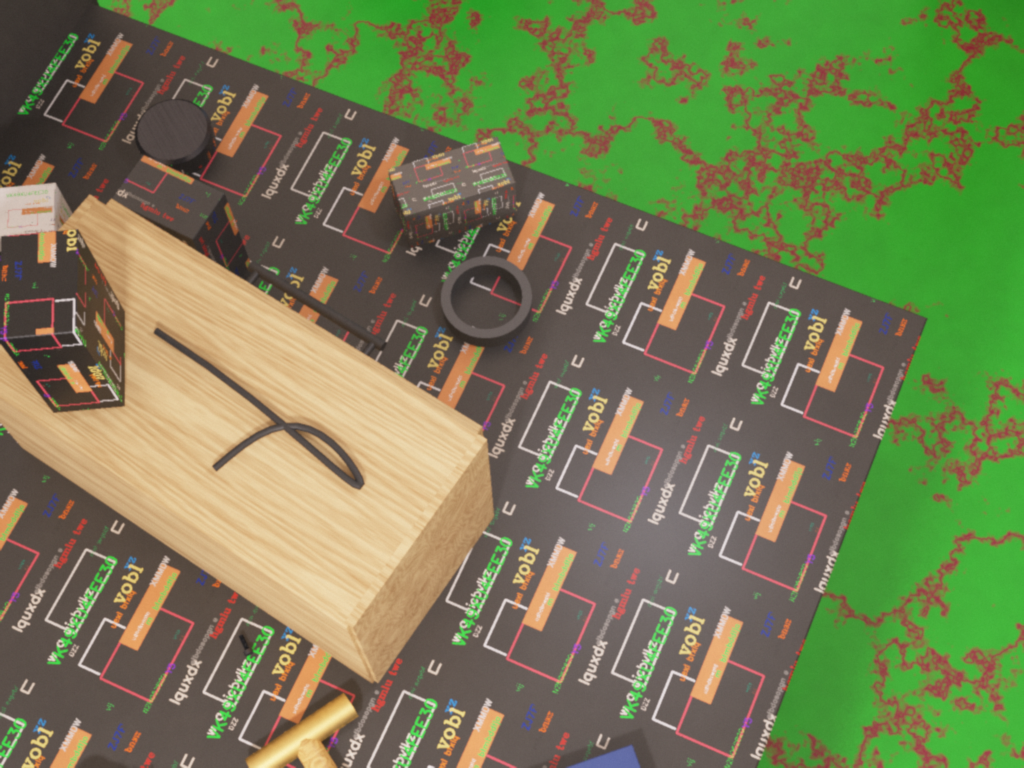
From the lens, the box near <453, 192> is about 5.4ft away.
Going straight from pixel <91, 520> to the box near <453, 192> covers 1.6ft.
Pixel <91, 520> has a depth from the camera of 5.2ft.
